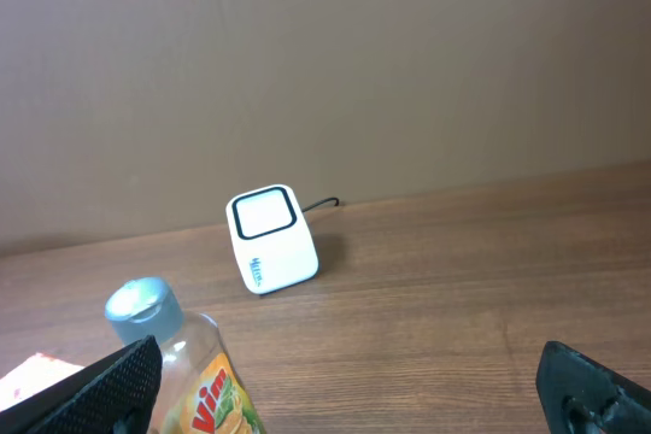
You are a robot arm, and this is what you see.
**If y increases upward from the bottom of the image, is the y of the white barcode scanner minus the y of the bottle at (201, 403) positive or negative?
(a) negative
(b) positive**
b

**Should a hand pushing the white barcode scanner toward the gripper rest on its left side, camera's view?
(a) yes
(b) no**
a

